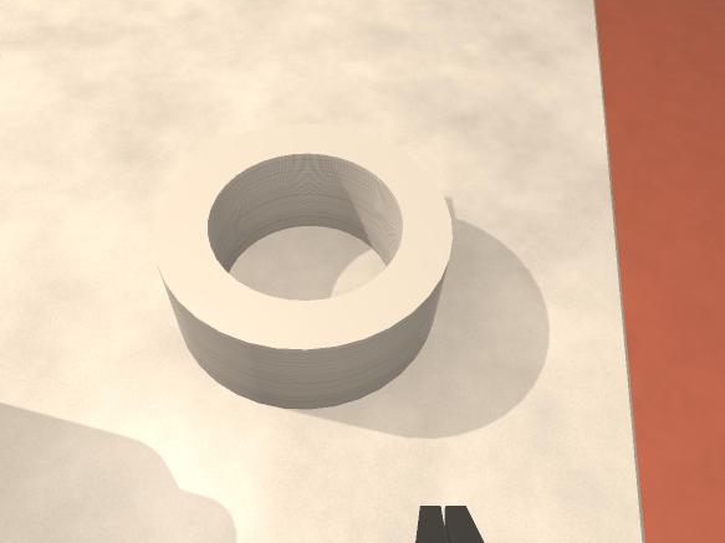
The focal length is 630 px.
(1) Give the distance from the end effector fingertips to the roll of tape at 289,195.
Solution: about 185 millimetres
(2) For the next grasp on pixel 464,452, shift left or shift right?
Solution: right
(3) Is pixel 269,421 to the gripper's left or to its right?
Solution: left
